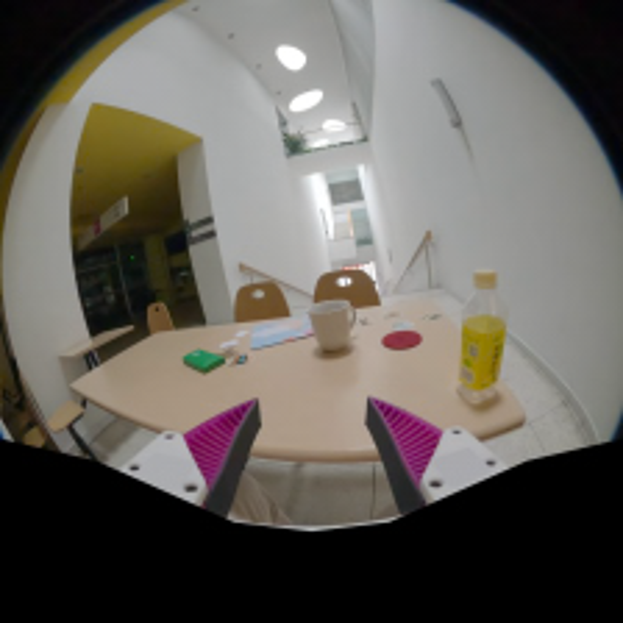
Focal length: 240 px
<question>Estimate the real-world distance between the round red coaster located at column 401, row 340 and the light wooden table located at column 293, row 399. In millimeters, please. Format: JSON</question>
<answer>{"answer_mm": 260}</answer>
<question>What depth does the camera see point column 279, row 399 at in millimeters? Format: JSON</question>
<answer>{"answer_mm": 375}</answer>
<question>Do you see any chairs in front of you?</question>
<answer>Yes, there are brown chairs by the table.</answer>
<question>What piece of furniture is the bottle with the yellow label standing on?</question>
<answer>The light wooden table.</answer>
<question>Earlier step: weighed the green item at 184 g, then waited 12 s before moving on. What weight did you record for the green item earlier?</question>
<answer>184 g</answer>
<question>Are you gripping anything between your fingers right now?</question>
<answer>No, the gripper is open and empty.</answer>
